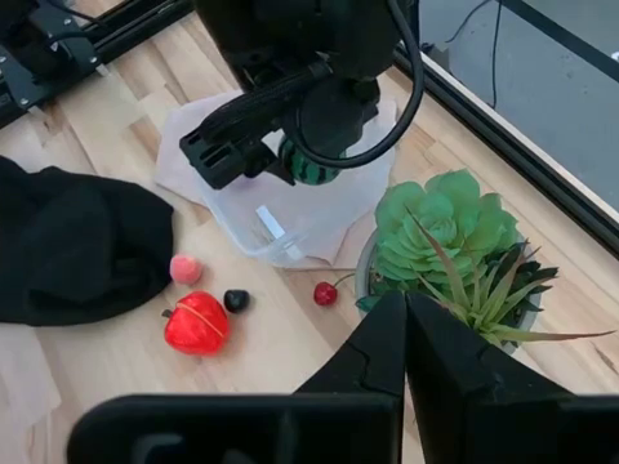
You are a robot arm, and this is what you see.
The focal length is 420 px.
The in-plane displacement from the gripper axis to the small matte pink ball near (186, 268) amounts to 20.0cm left and 12.7cm down.
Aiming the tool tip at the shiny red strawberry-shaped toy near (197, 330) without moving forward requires 16.8cm left and 15.9cm down.
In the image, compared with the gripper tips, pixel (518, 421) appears lower.
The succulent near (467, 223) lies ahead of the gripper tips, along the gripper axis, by 16.8cm.
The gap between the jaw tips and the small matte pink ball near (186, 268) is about 38.1cm.
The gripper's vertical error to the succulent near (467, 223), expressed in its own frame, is 3.4cm down.
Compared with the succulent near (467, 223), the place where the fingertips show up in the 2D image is lower.
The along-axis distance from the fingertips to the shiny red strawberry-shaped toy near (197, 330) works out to 23.3cm.
